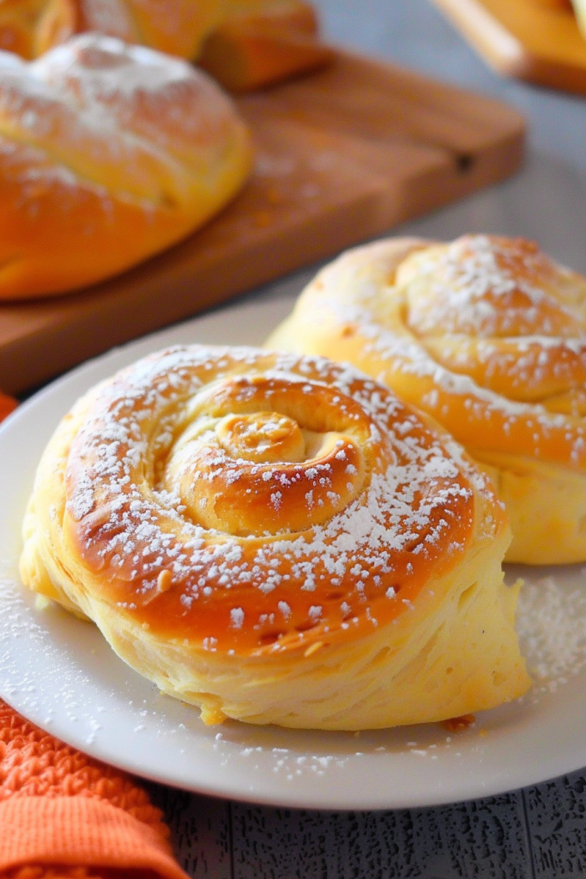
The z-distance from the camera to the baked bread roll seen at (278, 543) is 29.7 cm.
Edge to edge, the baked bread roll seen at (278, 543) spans 10.8 cm.
